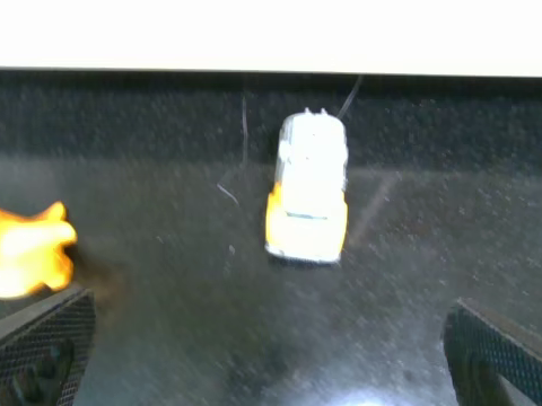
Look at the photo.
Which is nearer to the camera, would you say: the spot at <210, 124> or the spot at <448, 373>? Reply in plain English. The spot at <448, 373>, I think.
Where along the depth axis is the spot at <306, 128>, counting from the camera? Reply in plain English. 27.3cm, roughly.
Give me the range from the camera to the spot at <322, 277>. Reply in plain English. It's roughly 29.9cm from the lens.
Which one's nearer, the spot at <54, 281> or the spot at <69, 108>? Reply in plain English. Pretty sure it's the spot at <54, 281>.
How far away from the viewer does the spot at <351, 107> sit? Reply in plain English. The depth is 37.0cm.
